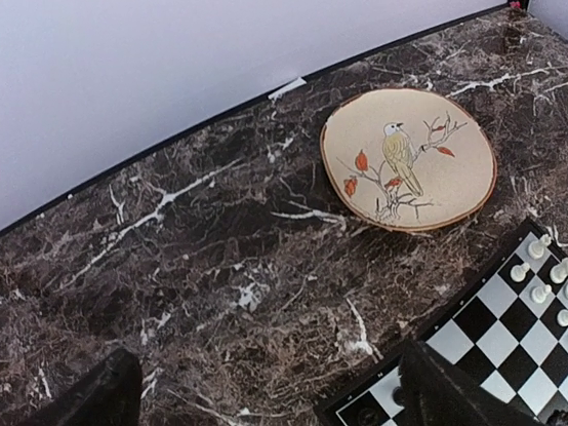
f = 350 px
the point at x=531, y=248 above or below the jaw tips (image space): above
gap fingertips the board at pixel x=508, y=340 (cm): 26.8
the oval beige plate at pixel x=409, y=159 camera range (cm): 36.8
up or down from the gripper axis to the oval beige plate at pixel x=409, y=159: down
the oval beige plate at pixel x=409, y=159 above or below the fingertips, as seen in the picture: above
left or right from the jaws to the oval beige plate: right
